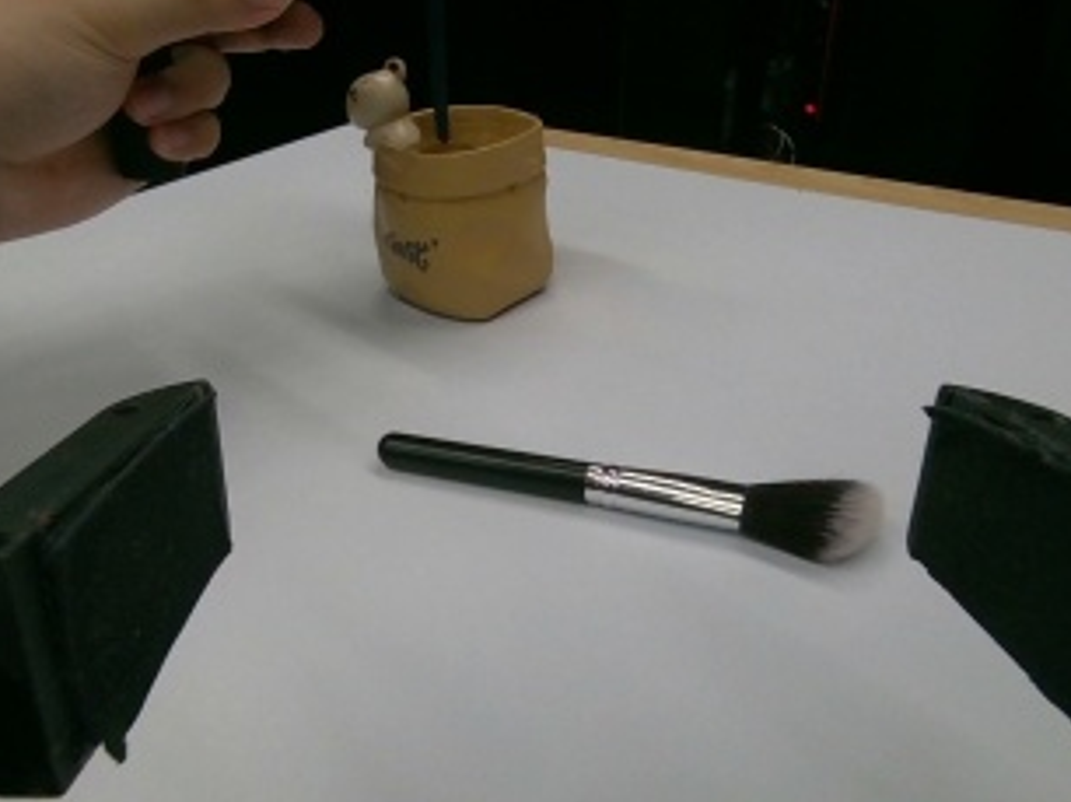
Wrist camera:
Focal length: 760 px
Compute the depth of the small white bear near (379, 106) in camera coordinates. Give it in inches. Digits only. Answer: 12.5
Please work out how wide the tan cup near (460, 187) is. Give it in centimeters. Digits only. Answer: 7.4
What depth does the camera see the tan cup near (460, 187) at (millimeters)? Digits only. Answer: 306
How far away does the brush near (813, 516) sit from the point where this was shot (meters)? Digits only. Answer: 0.198
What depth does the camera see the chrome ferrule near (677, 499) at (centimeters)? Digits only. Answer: 21.7
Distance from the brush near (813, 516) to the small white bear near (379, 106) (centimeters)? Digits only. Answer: 23.3
